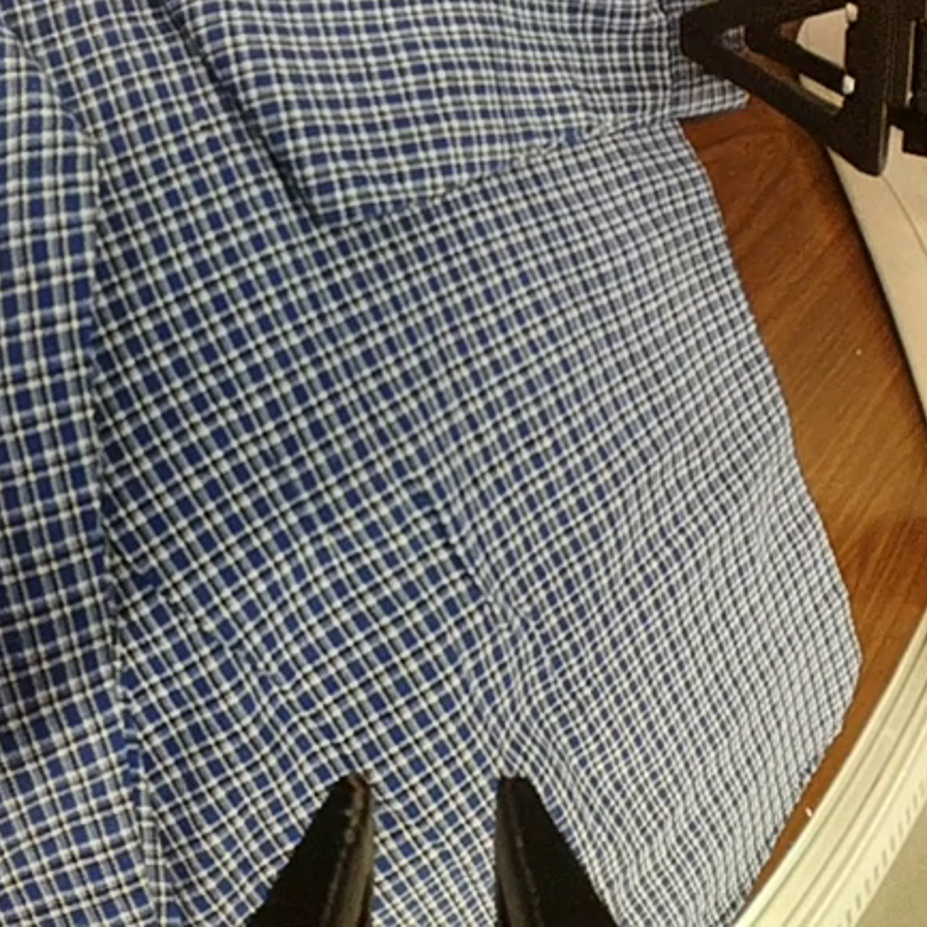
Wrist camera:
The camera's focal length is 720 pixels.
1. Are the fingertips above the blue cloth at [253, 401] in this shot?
No.
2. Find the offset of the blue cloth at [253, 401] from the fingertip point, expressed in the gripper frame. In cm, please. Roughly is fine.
Left 4 centimetres; up 3 centimetres; forward 8 centimetres.
